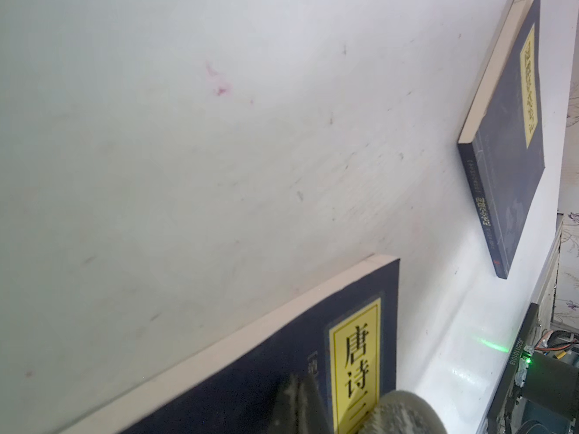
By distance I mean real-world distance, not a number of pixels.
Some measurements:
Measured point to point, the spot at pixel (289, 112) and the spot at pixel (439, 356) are twenty-one centimetres apart.
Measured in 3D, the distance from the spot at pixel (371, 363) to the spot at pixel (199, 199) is ten centimetres.
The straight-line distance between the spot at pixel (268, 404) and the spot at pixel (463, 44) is nineteen centimetres.
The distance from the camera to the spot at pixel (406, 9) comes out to twelve centimetres.
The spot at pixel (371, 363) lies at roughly twelve centimetres from the camera.
